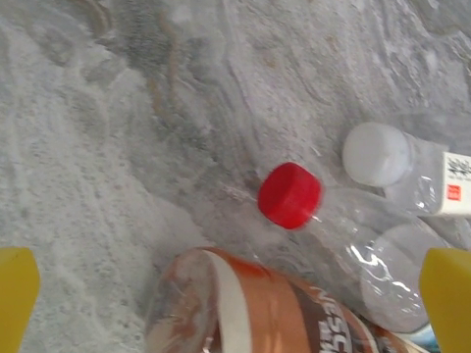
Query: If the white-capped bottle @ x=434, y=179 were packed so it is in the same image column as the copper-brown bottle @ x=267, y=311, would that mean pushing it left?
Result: yes
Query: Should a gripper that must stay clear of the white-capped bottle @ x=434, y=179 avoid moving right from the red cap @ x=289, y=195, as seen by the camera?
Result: yes
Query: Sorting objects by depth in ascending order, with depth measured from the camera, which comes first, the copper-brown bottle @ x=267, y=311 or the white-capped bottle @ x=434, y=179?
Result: the copper-brown bottle
